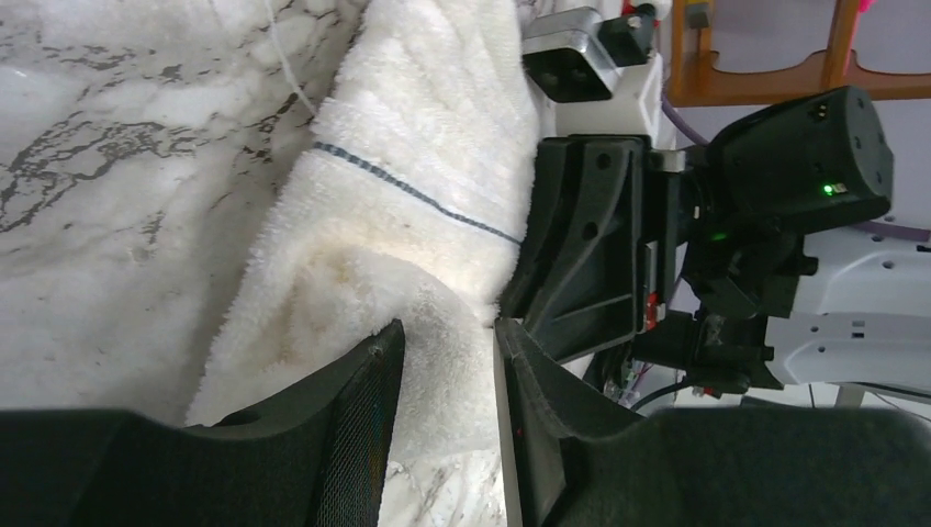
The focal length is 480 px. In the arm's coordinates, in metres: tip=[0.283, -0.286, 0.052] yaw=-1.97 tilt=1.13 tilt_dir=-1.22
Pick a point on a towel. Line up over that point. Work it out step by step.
Towel: pixel (392, 235)
Going straight down, the gripper lands at: (428, 324)
Gap right in the image ≈ 0.004 m
Gap up in the image ≈ 0.028 m
Image right, in the arm's axes = (cos(yaw), sin(yaw)) = (cos(-1.97), sin(-1.97)) = (-0.389, -0.921)
Image up, in the arm's axes = (-sin(yaw), cos(yaw)) = (0.921, -0.389)
Move = gap right · image right + gap up · image up = 0.004 · (-0.389, -0.921) + 0.028 · (0.921, -0.389) = (0.024, -0.015) m
Target = tip + move = (0.283, -0.286) + (0.024, -0.015) = (0.307, -0.301) m
Length of the move = √(0.024² + (-0.015)²) = 0.028 m
Already lined up (within 0.02 m)? 0.028 ≥ 0.02, so no
